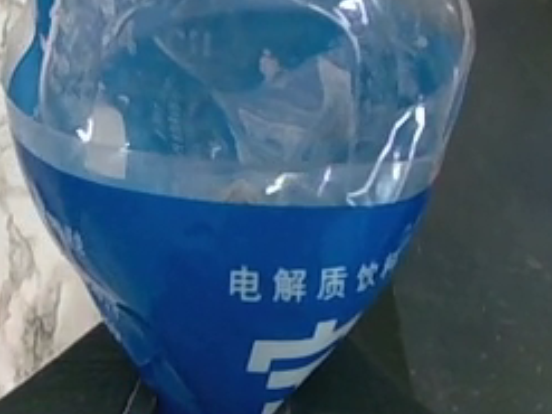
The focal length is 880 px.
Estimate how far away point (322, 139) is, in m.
0.077
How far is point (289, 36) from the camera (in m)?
0.078
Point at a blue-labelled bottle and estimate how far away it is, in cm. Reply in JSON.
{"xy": [233, 121], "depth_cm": 7.7}
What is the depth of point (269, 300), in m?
0.078
